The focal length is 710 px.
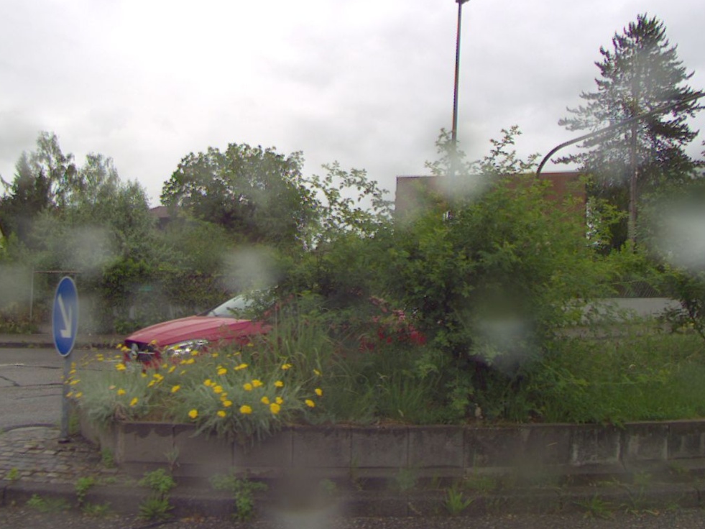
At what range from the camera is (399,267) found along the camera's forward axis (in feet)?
19.1

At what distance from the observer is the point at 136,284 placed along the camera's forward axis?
19267 mm

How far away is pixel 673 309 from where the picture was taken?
8156 mm

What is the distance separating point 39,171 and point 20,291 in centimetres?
4926

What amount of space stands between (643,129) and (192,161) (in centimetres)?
3448

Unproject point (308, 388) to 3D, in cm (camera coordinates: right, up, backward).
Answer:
(-32, -85, -503)

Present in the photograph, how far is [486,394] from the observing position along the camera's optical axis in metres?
5.57

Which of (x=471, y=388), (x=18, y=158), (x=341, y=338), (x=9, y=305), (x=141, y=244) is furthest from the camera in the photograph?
(x=18, y=158)

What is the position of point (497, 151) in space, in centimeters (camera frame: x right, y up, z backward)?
(120, 93, -636)

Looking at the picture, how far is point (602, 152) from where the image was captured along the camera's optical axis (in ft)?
176

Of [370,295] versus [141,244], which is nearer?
[370,295]

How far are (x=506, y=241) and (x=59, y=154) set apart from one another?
71346 mm

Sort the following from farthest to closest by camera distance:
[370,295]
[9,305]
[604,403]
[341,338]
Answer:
[9,305], [370,295], [341,338], [604,403]

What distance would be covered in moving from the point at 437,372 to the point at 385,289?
2.47 feet

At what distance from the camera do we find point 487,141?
642 centimetres

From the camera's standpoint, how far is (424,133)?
6.04 meters

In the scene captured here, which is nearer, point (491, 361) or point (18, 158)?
point (491, 361)

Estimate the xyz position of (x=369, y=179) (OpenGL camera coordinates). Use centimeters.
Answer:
(13, 76, -674)

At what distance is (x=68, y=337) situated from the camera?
16.4 feet

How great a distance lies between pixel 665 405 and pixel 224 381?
3395 mm

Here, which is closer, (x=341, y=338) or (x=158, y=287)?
(x=341, y=338)

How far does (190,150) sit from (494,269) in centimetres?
5925

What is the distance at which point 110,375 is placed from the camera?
513cm
